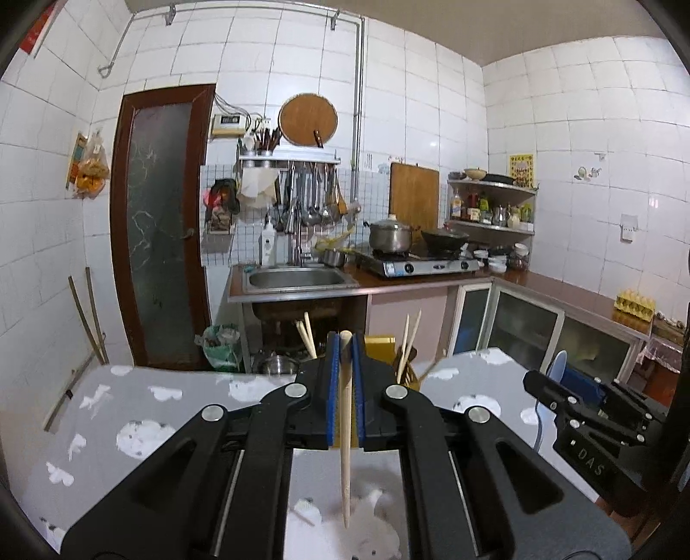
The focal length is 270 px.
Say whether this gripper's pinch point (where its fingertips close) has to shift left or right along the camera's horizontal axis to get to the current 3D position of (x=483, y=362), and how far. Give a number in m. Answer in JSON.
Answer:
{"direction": "right", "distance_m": 0.349}

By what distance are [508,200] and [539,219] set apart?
0.300 meters

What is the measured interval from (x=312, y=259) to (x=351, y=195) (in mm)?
469

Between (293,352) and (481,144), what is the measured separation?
2.273m

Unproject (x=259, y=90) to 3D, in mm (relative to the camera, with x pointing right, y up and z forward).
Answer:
(-517, 1110, 1267)

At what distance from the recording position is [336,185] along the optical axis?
5.077 feet

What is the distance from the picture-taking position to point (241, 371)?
1.216 meters

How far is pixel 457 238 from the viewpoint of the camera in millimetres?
1501

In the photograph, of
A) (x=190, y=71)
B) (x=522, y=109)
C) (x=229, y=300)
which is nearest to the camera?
(x=229, y=300)

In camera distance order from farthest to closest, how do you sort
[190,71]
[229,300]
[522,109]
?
[522,109] > [190,71] > [229,300]

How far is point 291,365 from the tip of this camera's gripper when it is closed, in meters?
1.309

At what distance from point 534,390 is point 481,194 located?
2074mm

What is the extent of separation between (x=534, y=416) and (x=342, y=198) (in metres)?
1.463

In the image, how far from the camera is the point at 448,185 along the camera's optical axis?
1911 millimetres

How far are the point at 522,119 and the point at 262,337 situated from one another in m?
2.592

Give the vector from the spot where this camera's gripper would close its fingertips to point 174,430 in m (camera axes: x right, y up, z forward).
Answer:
(-0.285, -0.225, 0.189)

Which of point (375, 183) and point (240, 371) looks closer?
point (240, 371)

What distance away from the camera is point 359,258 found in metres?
1.560

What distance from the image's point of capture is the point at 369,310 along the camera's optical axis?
1.230 m

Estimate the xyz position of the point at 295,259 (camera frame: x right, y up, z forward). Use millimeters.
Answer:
(-292, 92, 1557)

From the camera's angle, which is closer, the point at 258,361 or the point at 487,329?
the point at 258,361

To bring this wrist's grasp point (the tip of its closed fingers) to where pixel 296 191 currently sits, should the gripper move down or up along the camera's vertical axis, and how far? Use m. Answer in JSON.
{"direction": "up", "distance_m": 0.510}

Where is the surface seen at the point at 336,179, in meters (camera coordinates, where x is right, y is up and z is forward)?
(-0.054, 0.576, 1.542)

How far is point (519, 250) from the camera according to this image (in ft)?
5.624

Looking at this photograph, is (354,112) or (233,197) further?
(354,112)

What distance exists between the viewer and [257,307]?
1132 mm

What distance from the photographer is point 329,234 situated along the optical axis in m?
1.617
